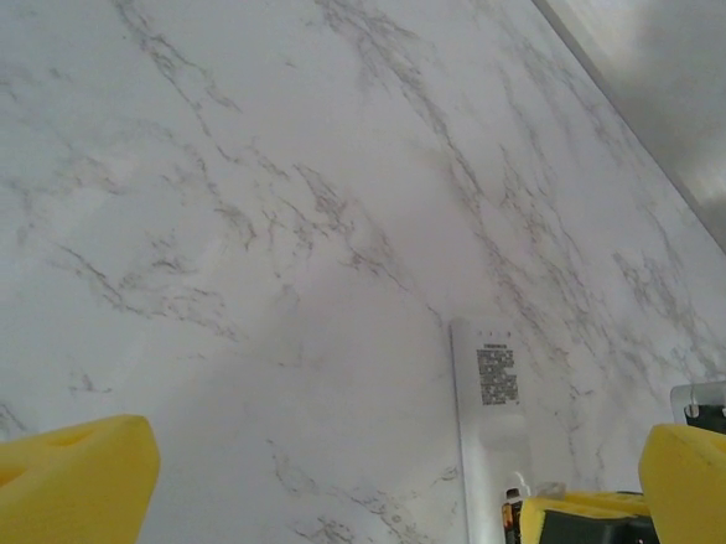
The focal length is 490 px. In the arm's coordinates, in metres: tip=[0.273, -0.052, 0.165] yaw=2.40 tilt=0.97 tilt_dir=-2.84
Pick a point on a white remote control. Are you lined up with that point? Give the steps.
White remote control: at (491, 378)
Spot straight below the gripper: (198, 436)
Gap right in the picture: about 0.166 m
Gap up in the picture: about 0.037 m
Picture right, in the arm's axes = (cos(yaw), sin(yaw)) = (cos(2.40), sin(2.40)) = (-0.737, 0.675)
Picture up, in the arm's axes = (-sin(yaw), cos(yaw)) = (-0.675, -0.737)
Move = gap right * picture right + gap up * picture up = 0.166 * (-0.737, 0.675) + 0.037 * (-0.675, -0.737) = (-0.147, 0.085) m
New position = tip + move = (0.273, -0.052) + (-0.147, 0.085) = (0.126, 0.033) m
Length of the move = sqrt((-0.147)^2 + 0.085^2) = 0.170 m
Lined up (within 0.02 m)? 0.170 >= 0.02, so no
